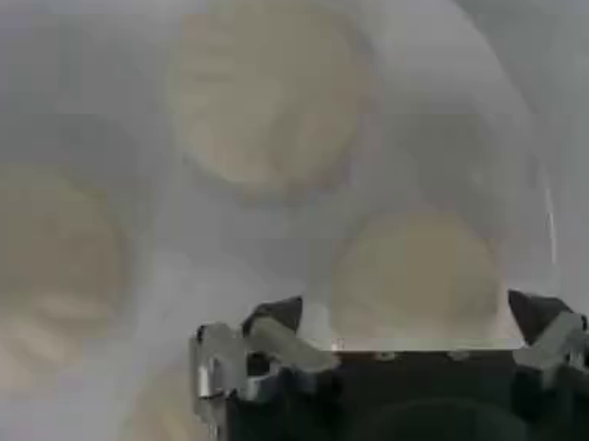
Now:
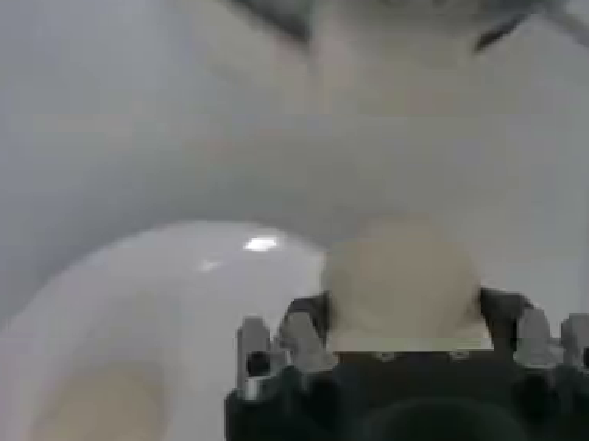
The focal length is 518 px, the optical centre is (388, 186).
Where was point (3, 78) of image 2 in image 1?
out of view
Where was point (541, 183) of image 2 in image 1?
out of view
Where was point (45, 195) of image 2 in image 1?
out of view
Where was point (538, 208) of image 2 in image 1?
out of view
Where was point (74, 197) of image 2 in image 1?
out of view
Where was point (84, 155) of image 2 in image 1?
out of view
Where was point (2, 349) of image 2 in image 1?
out of view
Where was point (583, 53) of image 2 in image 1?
out of view
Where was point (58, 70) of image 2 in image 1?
out of view
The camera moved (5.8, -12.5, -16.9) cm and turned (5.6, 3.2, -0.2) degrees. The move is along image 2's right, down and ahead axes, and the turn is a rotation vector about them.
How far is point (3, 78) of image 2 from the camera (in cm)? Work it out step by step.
Same point in image 1: out of view, so can't triangulate
Depth ~ 35.6 cm
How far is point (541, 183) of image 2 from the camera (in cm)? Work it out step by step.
Same point in image 1: out of view, so can't triangulate
Depth ~ 49.8 cm
